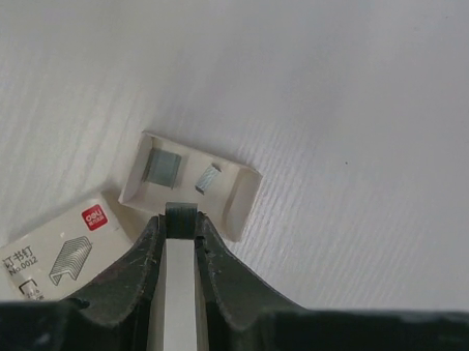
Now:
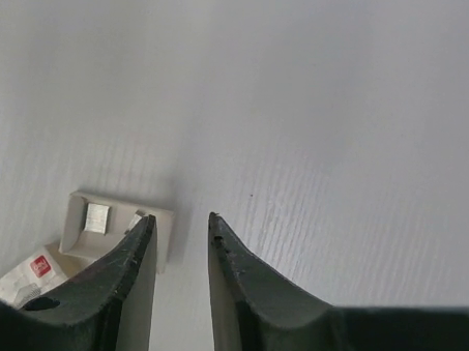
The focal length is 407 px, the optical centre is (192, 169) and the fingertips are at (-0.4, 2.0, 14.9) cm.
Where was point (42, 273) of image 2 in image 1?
[96, 226]
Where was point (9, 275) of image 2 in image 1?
[54, 227]
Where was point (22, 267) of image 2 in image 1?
[71, 218]
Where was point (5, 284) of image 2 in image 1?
[47, 236]
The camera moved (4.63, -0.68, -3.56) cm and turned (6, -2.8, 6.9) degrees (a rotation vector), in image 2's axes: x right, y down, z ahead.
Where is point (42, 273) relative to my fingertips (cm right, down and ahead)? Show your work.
Match in image 1: (96, 226)
Lens distortion: small
Corrected for the turn = (96, 226) rotated by (-6, 2.8, -6.9) degrees = (125, 280)
Shift in x = 125 - 42 = 83 px
Pixels from centre = 125 - 192 = -67 px
Depth = (focal length × move right - pixels from centre × move ahead) / shift = (407 × 4.63 - (-67) × (-3.56)) / 83 = (1884.41 - 238.52) / 83 = 1645.89 / 83 = 19.8 cm
Right of the camera = (x - centre x) × depth / focal length = (42 - 192) × 19.8 / 407 = -7.3 cm
Down from the camera = (y - centre y) × depth / focal length = (273 - 169) × 19.8 / 407 = 5.1 cm
Offset = (right, down, depth) - fingertips = (-7.3, 5.1, 19.8) - (-0.4, 2.0, 14.9) = (-6.9, 3.1, 4.9) cm
Between the fingers? no
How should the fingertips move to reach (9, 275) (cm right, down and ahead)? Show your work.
Match in image 1: (54, 227)
Lens distortion: small
Corrected for the turn = (54, 227) rotated by (-6, 2.8, -6.9) degrees = (84, 285)
Shift in x = 84 - 9 = 75 px
Pixels from centre = 84 - 192 = -108 px
Depth = (focal length × move right - pixels from centre × move ahead) / shift = (407 × 4.63 - (-108) × (-3.56)) / 75 = (1884.41 - 384.48) / 75 = 1499.93 / 75 = 20.0 cm
Right of the camera = (x - centre x) × depth / focal length = (9 - 192) × 20.0 / 407 = -9.0 cm
Down from the camera = (y - centre y) × depth / focal length = (275 - 169) × 20.0 / 407 = 5.2 cm
Offset = (right, down, depth) - fingertips = (-9.0, 5.2, 20.0) - (-0.4, 2.0, 14.9) = (-8.6, 3.2, 5.1) cm
Between the fingers? no
